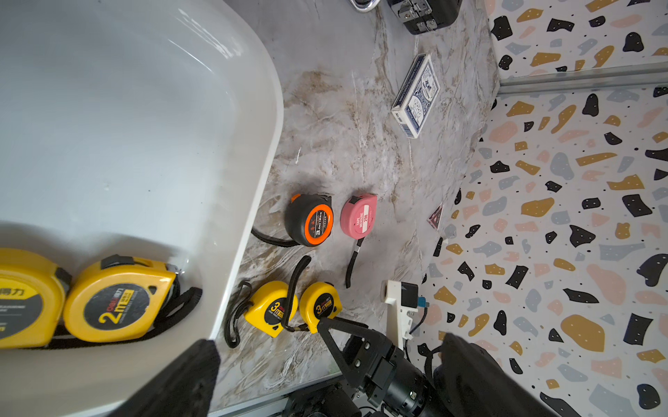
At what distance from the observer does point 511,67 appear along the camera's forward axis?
58.2cm

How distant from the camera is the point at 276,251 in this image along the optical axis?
0.924ft

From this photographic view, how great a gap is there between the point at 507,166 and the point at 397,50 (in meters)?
0.468

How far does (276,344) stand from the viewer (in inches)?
12.78

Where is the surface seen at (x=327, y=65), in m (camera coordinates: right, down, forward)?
(-0.003, -0.156, 0.257)

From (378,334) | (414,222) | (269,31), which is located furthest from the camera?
(414,222)

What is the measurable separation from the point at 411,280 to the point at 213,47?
0.541m

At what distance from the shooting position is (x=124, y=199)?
0.570 ft

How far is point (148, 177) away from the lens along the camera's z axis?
0.588 feet

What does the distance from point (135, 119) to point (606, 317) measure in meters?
0.761

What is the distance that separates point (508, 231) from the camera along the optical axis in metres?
0.570

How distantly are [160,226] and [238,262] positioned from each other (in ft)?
0.239

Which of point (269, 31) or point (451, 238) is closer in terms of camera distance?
point (269, 31)

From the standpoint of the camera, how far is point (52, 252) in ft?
0.515

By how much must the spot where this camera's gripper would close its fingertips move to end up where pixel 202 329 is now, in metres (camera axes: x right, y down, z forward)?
(-0.101, 0.033, 0.090)

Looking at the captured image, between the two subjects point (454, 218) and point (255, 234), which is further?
point (454, 218)

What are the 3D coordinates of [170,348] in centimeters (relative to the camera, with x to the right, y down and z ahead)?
(-12.8, 9.8, 18.7)

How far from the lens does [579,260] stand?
1.591 feet

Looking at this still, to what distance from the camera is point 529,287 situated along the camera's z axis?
0.524 m

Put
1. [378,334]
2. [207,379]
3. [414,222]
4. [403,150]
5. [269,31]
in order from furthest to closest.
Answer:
[414,222]
[403,150]
[378,334]
[269,31]
[207,379]

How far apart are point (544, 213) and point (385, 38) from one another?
1.718 feet

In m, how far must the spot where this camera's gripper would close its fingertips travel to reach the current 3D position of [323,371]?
0.384

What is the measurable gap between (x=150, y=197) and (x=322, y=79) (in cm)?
19.8

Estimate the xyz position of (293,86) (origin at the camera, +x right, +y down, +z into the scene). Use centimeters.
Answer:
(-3.8, -12.4, 23.8)

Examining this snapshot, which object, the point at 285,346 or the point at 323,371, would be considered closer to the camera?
the point at 285,346

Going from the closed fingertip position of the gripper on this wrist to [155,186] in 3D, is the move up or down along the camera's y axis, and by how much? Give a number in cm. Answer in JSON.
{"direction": "up", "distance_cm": 7.3}

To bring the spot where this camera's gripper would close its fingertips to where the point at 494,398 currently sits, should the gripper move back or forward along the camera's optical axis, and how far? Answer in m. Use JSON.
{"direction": "back", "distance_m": 0.029}
